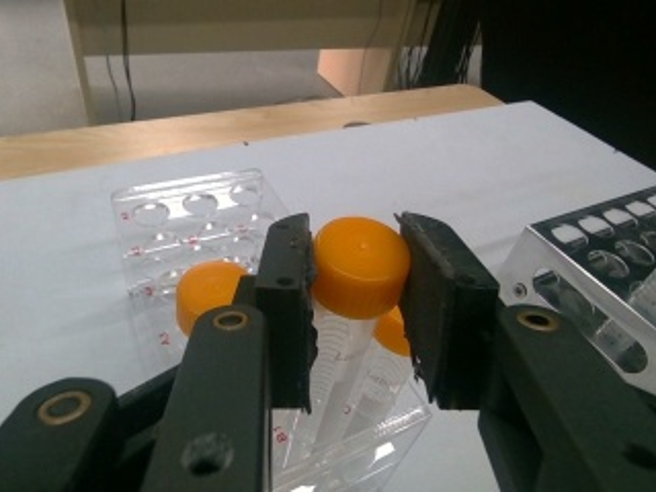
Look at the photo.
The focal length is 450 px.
**Question:** How wide is the orange cap at column 359, row 251 from the gripper's point of view? Measure in millimetres.
**Answer:** about 19 millimeters

**Question:** Report the point-to-point distance between the perforated metal rack at column 583, row 259 and the orange cap at column 359, row 251. Measure in millimetres.
**Answer:** about 179 millimeters

